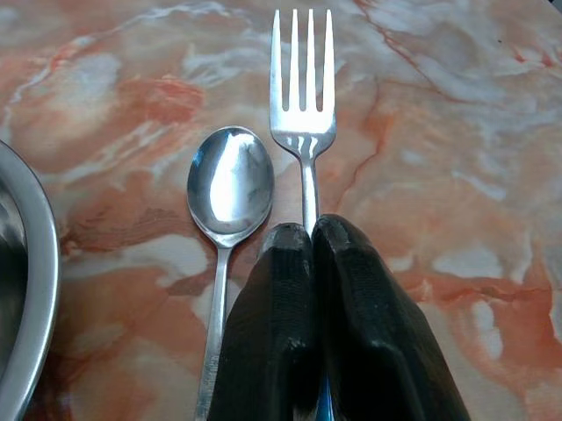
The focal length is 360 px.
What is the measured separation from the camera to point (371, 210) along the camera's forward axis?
183mm

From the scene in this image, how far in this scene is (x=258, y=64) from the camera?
9.52 inches

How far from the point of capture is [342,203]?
0.183 meters

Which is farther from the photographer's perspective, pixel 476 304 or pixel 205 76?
pixel 205 76

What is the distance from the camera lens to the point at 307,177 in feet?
0.436

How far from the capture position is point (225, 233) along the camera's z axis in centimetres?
15.4

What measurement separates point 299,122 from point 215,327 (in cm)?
8.7

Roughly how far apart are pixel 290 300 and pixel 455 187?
0.167 meters

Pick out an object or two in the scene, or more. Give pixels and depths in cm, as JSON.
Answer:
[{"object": "silver spoon", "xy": [230, 185], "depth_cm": 15.7}, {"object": "silver fork", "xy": [302, 132], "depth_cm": 13.3}]

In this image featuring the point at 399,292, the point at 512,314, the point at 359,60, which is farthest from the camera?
the point at 359,60

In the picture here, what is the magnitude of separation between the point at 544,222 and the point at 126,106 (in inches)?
9.57

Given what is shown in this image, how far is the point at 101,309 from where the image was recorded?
0.142 m

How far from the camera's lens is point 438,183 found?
0.198 m

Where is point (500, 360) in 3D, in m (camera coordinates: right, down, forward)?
(0.090, 0.063, 0.147)

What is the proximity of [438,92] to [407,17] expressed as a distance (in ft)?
0.326

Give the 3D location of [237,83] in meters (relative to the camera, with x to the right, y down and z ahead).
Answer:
(-0.031, -0.082, 0.229)

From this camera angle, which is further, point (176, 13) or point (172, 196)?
point (176, 13)

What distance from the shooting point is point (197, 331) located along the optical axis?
5.54 inches
